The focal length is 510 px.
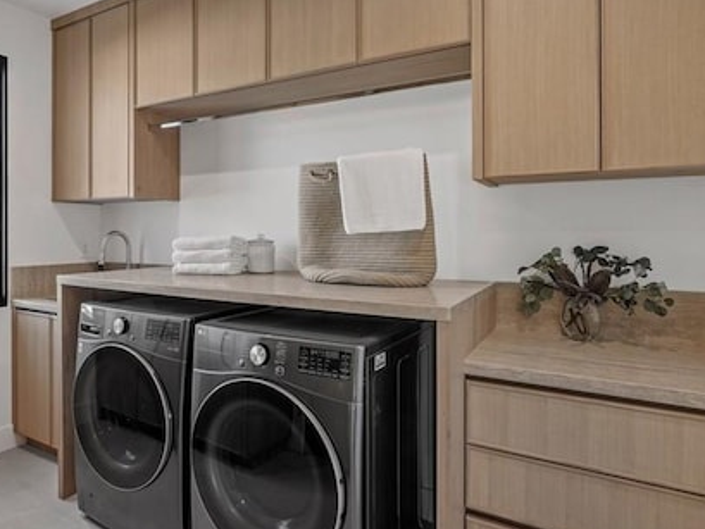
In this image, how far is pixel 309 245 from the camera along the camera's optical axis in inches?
81.3

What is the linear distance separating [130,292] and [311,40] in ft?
4.17

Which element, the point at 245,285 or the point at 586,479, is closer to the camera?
the point at 586,479

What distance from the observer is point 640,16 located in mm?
1533

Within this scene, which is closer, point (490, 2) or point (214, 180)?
point (490, 2)

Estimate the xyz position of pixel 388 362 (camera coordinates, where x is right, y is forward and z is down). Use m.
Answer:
(0.10, 1.52, 0.28)

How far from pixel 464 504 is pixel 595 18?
4.78 feet

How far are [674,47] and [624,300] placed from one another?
2.43 ft

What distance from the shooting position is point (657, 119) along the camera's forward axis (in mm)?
1531

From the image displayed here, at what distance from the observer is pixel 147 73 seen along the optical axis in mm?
2437

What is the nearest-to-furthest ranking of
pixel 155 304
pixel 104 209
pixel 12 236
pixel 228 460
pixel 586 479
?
pixel 586 479
pixel 228 460
pixel 155 304
pixel 12 236
pixel 104 209

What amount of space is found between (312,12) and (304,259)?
973 millimetres

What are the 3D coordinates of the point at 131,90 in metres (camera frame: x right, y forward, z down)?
(-1.14, 2.50, -0.90)

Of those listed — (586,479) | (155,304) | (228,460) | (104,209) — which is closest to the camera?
(586,479)

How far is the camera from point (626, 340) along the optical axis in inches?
72.7

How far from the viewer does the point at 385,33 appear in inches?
73.5

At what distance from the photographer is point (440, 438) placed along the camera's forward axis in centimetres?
142

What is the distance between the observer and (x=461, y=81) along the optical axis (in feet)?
6.86

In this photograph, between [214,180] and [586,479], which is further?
[214,180]

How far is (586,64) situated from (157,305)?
5.54 feet

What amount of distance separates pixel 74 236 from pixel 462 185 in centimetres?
235

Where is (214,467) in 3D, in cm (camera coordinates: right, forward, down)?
(-46, 165, 67)

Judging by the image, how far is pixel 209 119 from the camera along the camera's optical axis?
8.74ft
